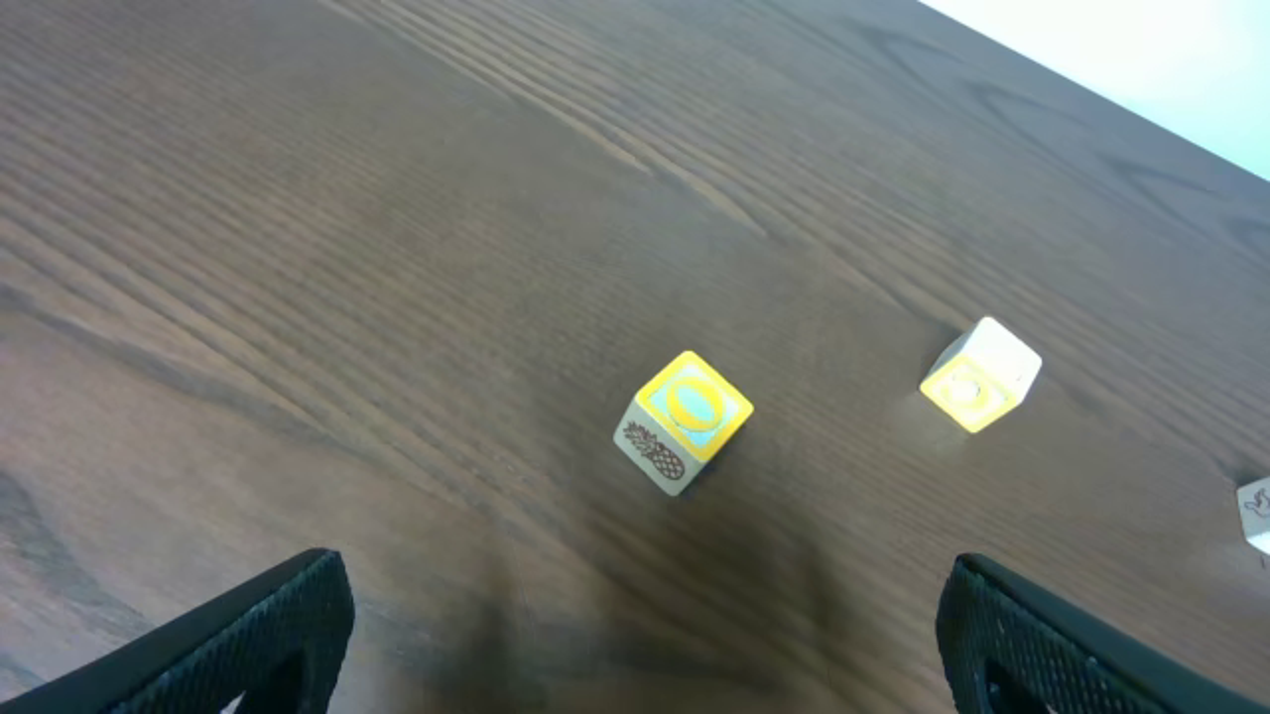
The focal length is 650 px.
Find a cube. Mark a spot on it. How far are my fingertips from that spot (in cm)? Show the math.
Where the fingertips would meet: at (633, 585), depth ≈ 9.5 cm
Cube: at (689, 409), depth ≈ 19.7 cm
Forward = object depth − fingertip depth = 19.7 − 9.5 = 10.2 cm
Right of the fingertips ≈ 1.6 cm
Down from the fingertips ≈ -1.8 cm
Distance = √(forward² + right² + down²) = √(10.2² + 1.6² + (-1.8)²) = 10.5 cm
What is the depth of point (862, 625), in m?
0.21
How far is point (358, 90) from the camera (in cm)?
27.8
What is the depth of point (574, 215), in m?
0.27
